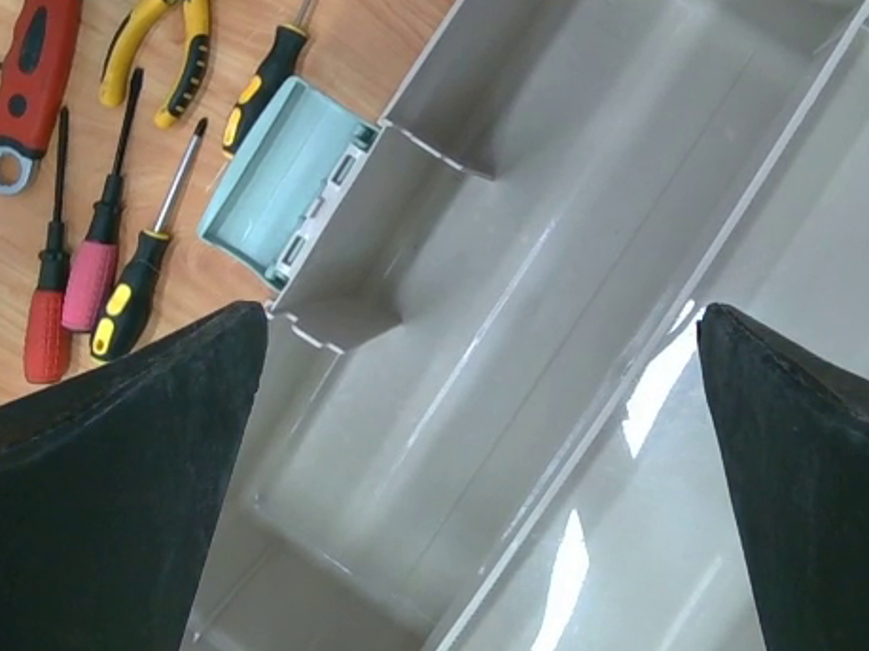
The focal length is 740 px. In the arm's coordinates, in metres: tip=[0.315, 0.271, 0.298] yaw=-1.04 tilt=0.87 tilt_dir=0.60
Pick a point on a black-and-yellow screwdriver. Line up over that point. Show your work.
Black-and-yellow screwdriver: at (292, 38)
Spot straight below the gripper: (538, 264)
Error right in the image ~ -0.142 m
Error up in the image ~ 0.130 m
Image right, in the arm's axes = (cos(yaw), sin(yaw)) = (cos(-1.04), sin(-1.04)) = (0.506, -0.862)
Image up, in the arm's axes = (-sin(yaw), cos(yaw)) = (0.862, 0.506)
Move = error right * image right + error up * image up = -0.142 * (0.506, -0.862) + 0.130 * (0.862, 0.506) = (0.040, 0.188) m
New position = tip + move = (0.315, 0.271) + (0.040, 0.188) = (0.355, 0.459) m
Length of the move = sqrt(0.040**2 + 0.188**2) = 0.192 m
Lined up already (within 0.02 m)? 0.192 >= 0.02, so no
